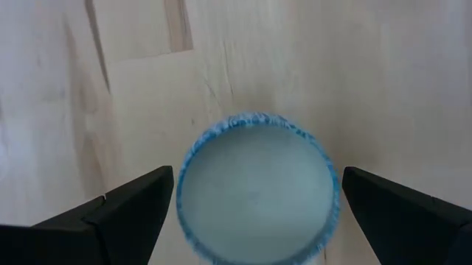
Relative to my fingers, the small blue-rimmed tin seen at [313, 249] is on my right.
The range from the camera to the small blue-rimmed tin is 3 inches.
